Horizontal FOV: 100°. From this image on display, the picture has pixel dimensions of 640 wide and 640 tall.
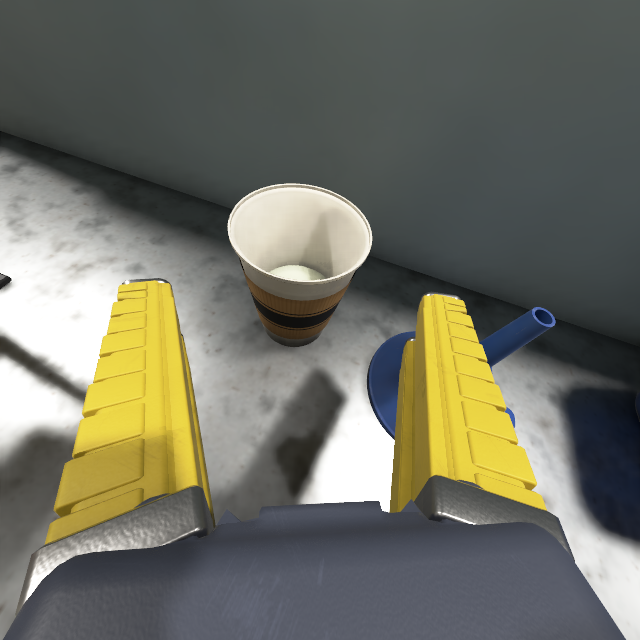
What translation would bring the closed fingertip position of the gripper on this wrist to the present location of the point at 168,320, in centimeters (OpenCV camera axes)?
(-4.6, 0.0, -4.7)

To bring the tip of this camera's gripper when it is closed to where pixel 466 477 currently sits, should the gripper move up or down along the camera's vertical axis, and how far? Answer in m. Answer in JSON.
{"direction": "down", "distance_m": 0.036}

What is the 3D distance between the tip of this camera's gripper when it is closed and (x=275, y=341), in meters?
0.107

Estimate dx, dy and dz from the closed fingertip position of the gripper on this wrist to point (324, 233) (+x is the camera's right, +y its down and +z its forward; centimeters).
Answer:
(1.4, -6.9, 6.9)

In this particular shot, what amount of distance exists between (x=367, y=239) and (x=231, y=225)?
0.282 ft

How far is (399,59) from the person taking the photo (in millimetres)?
181

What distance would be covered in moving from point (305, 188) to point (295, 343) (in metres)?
0.125

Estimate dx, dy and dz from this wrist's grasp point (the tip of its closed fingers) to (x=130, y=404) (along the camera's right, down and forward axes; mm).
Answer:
(-38, 21, -79)

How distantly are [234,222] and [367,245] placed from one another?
0.085 meters

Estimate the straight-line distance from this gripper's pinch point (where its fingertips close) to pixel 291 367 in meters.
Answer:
0.101

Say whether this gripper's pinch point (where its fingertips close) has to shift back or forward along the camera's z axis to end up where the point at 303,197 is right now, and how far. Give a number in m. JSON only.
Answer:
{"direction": "forward", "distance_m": 0.050}

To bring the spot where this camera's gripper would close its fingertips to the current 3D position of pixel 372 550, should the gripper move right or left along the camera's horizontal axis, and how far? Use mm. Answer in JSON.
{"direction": "right", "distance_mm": 19}

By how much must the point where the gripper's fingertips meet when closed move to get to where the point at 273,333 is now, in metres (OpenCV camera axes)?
(-0.030, 0.012, 0.085)

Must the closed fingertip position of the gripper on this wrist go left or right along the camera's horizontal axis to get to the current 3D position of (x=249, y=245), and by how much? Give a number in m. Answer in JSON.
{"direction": "left", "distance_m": 0.041}

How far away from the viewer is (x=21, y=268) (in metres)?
0.254

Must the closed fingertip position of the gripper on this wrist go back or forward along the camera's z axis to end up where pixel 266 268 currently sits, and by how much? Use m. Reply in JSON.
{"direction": "forward", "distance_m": 0.085}

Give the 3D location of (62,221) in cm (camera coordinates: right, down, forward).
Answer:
(-27.8, -10.6, 29.1)

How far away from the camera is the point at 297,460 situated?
0.200 m

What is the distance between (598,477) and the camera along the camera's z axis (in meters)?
0.222

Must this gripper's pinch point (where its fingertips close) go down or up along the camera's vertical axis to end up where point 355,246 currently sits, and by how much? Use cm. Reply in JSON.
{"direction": "up", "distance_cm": 5.3}
